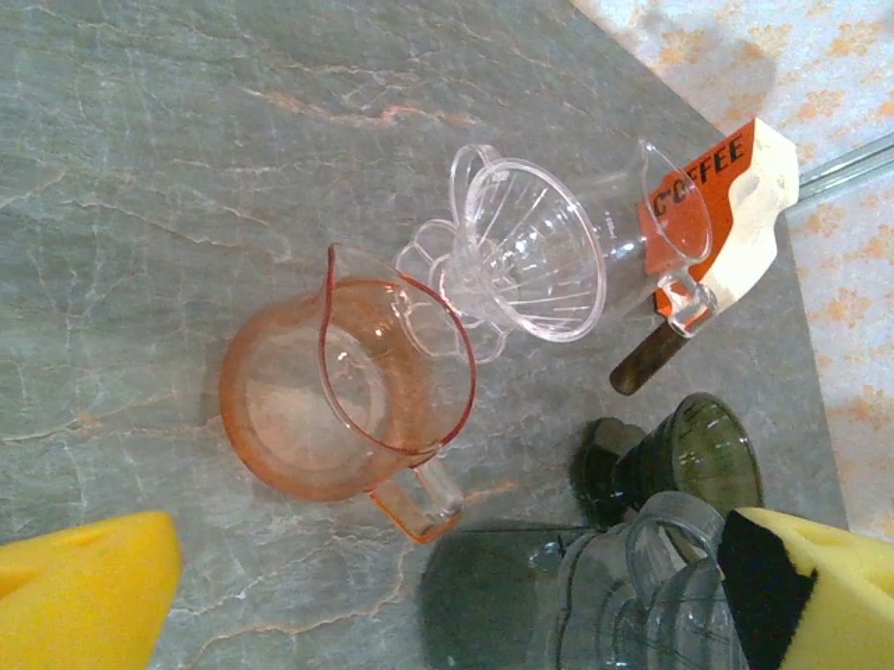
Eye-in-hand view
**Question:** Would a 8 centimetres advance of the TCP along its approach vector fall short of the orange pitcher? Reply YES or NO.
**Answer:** YES

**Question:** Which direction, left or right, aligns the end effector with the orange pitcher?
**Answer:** Left

